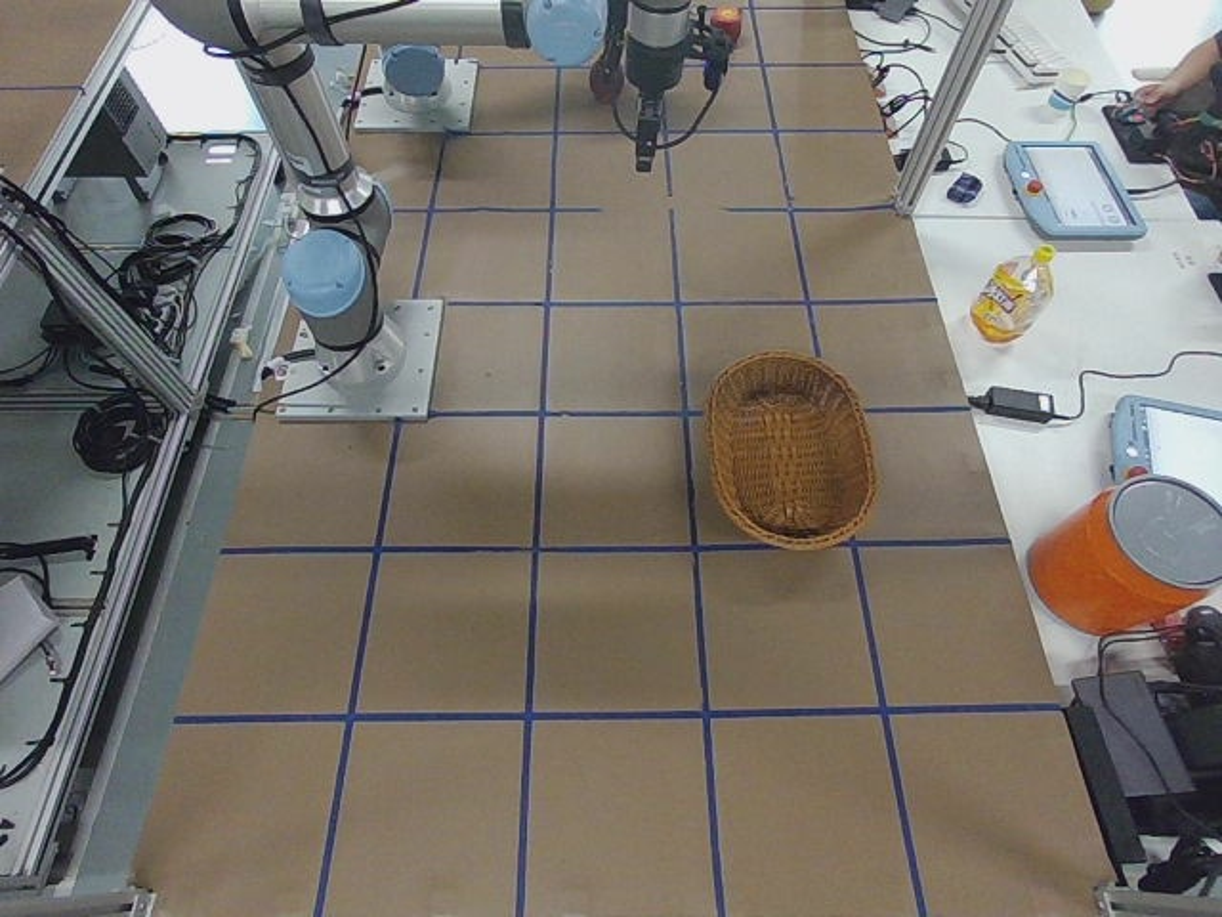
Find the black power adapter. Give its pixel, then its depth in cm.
(1032, 405), 125.4 cm
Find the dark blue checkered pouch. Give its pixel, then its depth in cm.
(965, 188), 152.4 cm
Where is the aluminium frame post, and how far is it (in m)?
(980, 39), 1.097 m
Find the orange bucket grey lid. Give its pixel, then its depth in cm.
(1135, 553), 91.9 cm
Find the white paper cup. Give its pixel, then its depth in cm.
(1070, 85), 162.7 cm
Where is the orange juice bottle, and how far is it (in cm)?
(1014, 291), 126.5 cm
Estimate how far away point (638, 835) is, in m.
0.872
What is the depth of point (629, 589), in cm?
103.2
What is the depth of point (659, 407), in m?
1.188
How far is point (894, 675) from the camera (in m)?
0.968
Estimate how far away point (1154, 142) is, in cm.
157.9
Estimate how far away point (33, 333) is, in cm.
207.7
